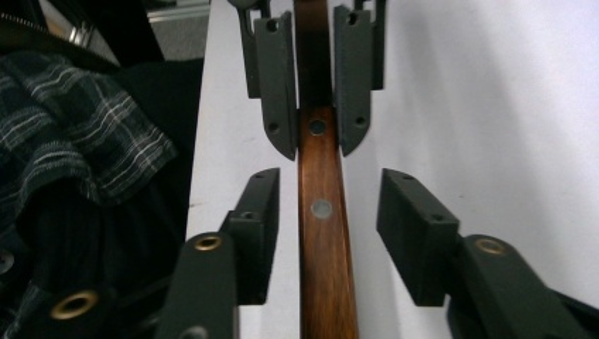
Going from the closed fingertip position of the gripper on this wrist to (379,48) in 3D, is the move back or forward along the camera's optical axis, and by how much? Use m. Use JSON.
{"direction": "back", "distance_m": 0.024}

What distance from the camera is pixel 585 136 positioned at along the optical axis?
0.479 ft

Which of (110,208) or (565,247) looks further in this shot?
(110,208)

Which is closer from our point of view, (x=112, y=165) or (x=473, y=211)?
(x=473, y=211)

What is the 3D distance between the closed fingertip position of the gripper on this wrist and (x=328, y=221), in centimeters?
2.6

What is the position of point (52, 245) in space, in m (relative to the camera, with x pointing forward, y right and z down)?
(0.208, -0.168, 0.052)

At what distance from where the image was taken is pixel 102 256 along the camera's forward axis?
226mm

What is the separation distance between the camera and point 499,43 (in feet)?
0.565

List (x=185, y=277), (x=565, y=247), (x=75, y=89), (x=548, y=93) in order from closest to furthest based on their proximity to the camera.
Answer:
(x=185, y=277)
(x=565, y=247)
(x=548, y=93)
(x=75, y=89)

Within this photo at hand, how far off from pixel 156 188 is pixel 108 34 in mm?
219

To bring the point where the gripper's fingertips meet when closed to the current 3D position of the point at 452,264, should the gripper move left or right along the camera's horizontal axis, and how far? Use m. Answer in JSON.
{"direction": "right", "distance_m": 0.022}

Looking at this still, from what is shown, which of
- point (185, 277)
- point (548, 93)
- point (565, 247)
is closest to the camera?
point (185, 277)

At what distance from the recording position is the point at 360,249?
0.451ft

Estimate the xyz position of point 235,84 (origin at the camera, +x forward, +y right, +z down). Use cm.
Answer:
(18.2, -3.8, -5.1)

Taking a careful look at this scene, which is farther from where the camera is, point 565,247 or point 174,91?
point 174,91

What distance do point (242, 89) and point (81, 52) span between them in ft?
0.628

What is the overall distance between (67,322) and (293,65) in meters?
0.079

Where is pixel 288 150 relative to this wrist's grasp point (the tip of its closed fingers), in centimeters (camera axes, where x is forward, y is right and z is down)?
(-1.7, -1.2, -1.2)

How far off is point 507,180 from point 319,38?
0.363 ft

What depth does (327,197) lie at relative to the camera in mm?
90

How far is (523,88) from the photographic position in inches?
6.28

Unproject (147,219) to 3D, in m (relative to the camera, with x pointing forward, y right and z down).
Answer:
(0.236, -0.117, 0.039)

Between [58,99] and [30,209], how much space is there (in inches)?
3.23

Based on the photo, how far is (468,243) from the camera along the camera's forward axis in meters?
0.059

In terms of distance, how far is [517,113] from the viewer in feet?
0.506

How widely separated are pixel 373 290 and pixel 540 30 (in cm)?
17.2

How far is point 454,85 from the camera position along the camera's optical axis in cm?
16.5
